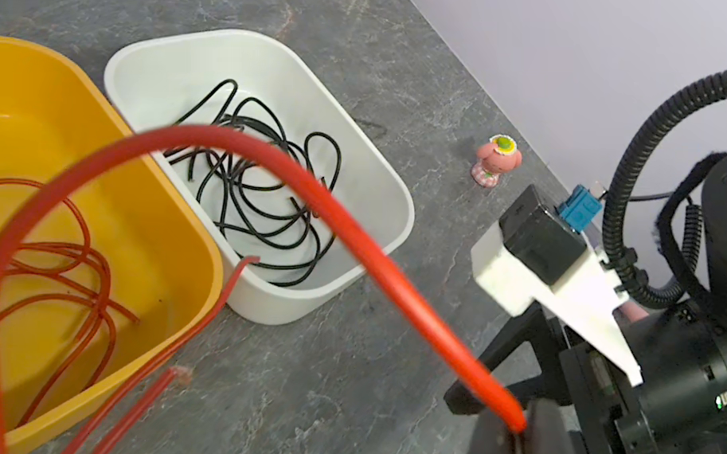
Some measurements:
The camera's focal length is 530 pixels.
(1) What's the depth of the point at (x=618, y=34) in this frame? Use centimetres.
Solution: 63.2 cm.
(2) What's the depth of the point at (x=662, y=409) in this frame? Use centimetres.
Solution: 23.9 cm.
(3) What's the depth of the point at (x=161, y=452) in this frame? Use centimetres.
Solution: 39.4 cm.
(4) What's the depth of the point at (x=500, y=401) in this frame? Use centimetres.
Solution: 9.2 cm.
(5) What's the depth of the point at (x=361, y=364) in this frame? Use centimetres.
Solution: 46.6 cm.
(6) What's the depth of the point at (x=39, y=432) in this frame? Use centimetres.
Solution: 32.6 cm.
